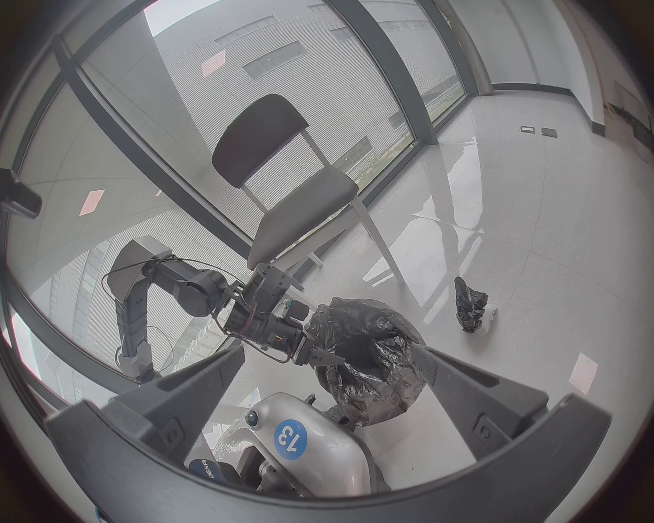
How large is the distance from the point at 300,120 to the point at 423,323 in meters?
0.835

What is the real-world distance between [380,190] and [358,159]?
9.65 inches

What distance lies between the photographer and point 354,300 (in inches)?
15.75

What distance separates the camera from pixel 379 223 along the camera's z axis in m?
0.949

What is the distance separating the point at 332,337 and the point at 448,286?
1.438 feet

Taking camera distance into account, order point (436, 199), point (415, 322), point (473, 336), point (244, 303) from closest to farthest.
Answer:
point (244, 303) < point (473, 336) < point (415, 322) < point (436, 199)

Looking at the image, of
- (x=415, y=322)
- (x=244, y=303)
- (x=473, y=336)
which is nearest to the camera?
(x=244, y=303)

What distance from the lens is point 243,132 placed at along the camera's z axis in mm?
527

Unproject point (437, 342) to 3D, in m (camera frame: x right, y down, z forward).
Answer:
(0.340, 0.245, 0.456)

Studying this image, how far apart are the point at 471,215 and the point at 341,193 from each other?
2.055 ft

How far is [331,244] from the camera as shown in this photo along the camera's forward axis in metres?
1.081

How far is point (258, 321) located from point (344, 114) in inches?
45.89

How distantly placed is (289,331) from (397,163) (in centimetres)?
126.1

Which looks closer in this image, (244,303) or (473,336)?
(244,303)

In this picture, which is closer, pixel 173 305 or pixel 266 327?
pixel 266 327

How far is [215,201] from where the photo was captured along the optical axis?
2.457 ft

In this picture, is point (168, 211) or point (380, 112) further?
point (380, 112)

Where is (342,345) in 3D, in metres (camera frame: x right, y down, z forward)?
(0.037, 0.193, 0.386)

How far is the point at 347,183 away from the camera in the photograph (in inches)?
16.00

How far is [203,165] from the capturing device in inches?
25.91

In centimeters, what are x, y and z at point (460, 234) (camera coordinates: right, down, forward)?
(54.1, -11.1, 60.2)

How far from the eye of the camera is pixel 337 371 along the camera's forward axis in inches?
13.27

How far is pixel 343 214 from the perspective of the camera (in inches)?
16.90
